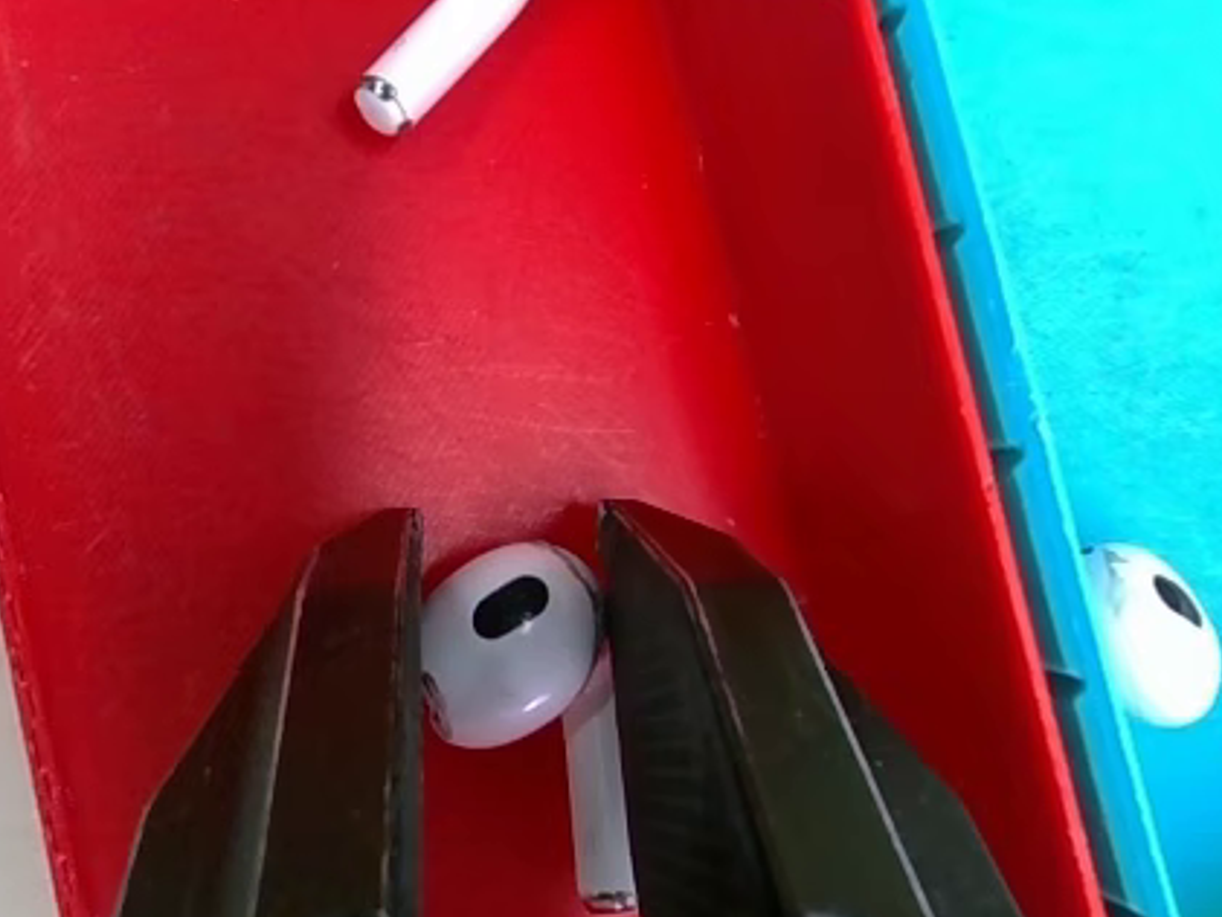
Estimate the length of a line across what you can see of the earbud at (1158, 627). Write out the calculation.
Real size ≈ 1.7 cm
Edge pixels: (1138, 550), (1183, 724)
Apparent size = √((1183 − 1138)² + (724 − 550)²) = 180 px
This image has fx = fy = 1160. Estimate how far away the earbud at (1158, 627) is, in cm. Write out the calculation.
Distance from the camera = focal length × real size / apparent size = 1160 × 1.7 / 180 = 11.0 cm
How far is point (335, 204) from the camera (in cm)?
11.3
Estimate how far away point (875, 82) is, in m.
0.090
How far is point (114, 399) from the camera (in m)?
0.108
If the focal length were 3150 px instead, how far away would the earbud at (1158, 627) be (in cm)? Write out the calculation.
Distance from the camera = focal length × real size / apparent size = 3150 × 1.7 / 180 = 29.8 cm
